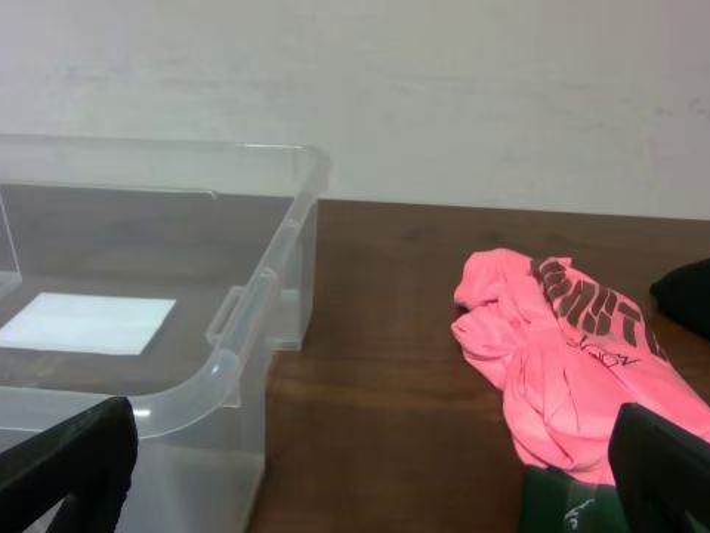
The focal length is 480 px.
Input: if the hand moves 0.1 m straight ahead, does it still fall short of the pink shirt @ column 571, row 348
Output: yes
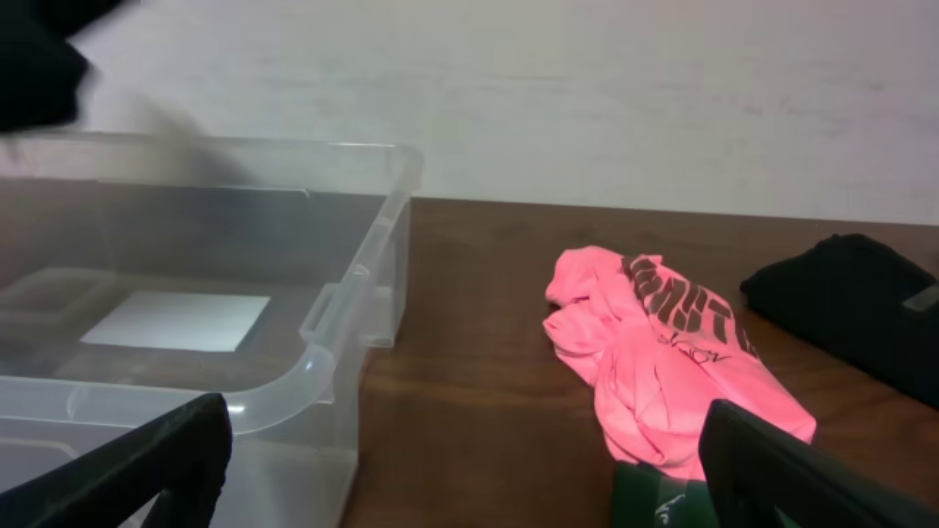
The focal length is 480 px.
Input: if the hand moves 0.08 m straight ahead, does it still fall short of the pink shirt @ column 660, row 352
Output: yes
